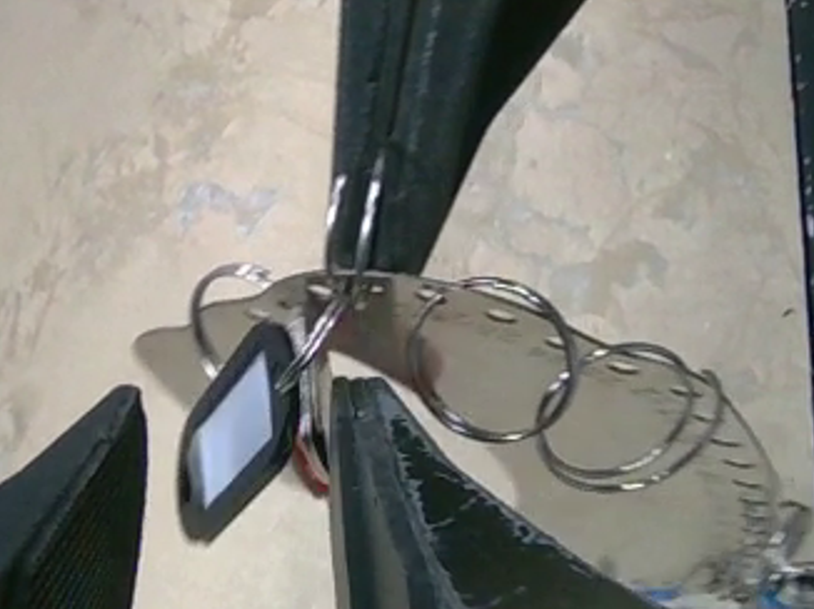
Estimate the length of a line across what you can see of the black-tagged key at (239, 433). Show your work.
True span ≈ 1.5 cm
Edges: (198, 405), (287, 465)
Apparent span = √((287 - 198)² + (465 - 405)²) = 107 px
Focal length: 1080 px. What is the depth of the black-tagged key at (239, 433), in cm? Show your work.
Depth = focal length · true span / apparent span = 1080 · 1.5 / 107 = 15.1 cm
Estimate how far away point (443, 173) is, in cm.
13.5
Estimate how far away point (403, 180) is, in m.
0.136
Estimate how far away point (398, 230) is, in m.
0.138
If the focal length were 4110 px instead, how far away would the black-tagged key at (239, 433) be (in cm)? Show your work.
Depth = focal length · true span / apparent span = 4110 · 1.5 / 107 = 57.6 cm
